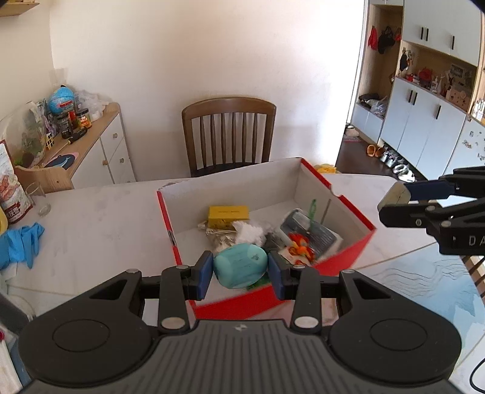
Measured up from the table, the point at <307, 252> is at 47 millimetres.
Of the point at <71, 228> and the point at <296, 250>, the point at <296, 250> is higher.
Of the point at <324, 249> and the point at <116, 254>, the point at <324, 249> is higher.
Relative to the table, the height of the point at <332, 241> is 58 millimetres.
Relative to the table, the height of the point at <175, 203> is 74 millimetres.
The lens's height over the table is 328 millimetres.
